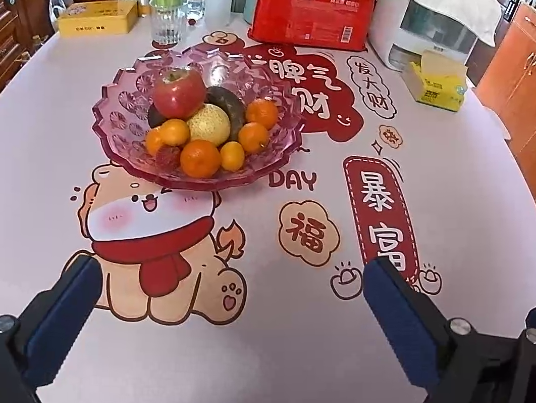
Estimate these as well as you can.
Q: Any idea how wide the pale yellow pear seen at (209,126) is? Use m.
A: 0.053
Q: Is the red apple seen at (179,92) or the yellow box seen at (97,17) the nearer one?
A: red apple
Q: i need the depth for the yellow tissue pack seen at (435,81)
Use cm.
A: 55.6
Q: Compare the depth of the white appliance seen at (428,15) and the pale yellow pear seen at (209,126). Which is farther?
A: white appliance
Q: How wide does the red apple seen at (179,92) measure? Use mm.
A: 64
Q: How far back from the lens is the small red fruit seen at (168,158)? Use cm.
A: 35.5
